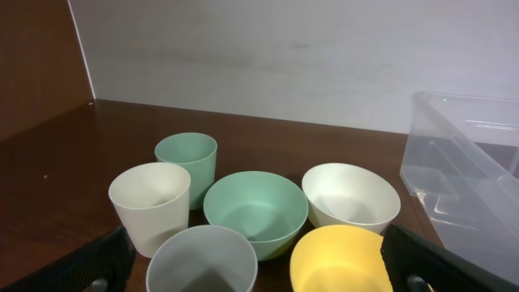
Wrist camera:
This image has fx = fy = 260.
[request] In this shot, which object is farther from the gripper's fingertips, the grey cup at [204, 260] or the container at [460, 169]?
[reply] The container
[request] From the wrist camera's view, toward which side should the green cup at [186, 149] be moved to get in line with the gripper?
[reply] Right
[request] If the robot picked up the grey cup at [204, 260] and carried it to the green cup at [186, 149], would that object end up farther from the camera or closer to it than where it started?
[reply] Farther
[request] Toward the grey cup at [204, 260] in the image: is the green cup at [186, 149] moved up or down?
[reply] Down
